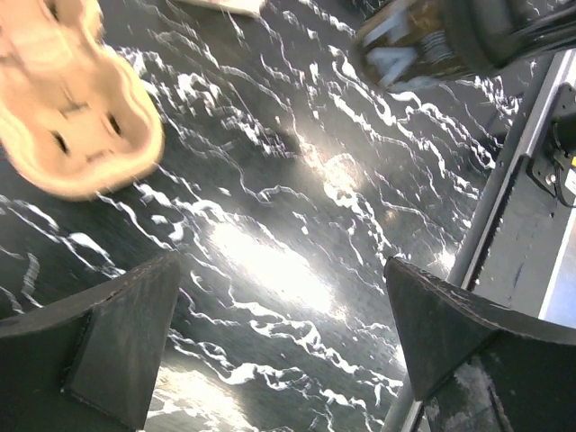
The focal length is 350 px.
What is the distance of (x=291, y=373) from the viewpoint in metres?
0.357

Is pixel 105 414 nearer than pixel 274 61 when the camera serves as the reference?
Yes

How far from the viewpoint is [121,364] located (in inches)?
3.79

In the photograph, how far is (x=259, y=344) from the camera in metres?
0.350

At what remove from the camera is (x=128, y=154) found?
27.4cm

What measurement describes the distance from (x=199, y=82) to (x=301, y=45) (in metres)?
0.134

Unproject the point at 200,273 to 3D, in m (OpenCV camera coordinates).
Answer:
(-0.086, 0.052, 0.339)

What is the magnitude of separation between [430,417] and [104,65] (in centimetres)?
30.9

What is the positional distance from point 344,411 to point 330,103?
0.346 m

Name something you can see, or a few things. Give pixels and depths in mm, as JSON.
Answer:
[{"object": "marbled table", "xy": [270, 180], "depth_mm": 377}, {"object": "pulp cup carrier", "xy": [72, 99], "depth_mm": 286}]

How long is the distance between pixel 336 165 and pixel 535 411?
14.11 inches

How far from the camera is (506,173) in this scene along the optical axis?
0.512 m

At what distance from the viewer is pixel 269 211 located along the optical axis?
1.221 ft

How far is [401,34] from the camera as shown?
0.232m

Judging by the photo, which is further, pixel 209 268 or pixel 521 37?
pixel 209 268

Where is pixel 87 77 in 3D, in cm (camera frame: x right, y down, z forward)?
(-16.1, -11.3, 27.7)

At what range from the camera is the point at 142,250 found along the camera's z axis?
1.060 feet

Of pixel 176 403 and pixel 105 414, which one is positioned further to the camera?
pixel 176 403
